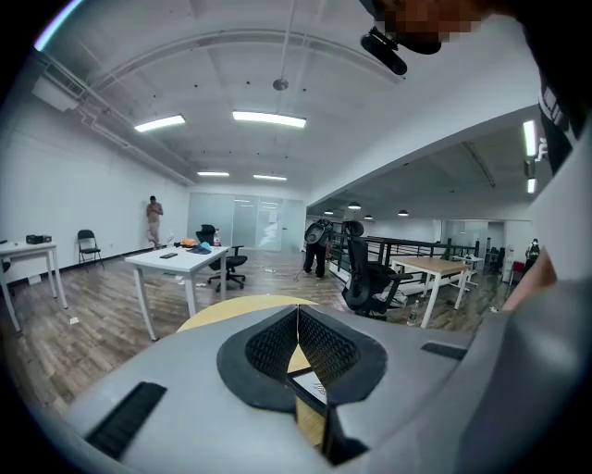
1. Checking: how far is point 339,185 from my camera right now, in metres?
3.449 m
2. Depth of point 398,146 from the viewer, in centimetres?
153.8 cm
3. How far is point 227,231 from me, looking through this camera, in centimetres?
580.2 cm
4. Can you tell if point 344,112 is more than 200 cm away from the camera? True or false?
true
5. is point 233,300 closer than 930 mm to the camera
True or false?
true
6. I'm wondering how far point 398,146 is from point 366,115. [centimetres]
131.0 cm
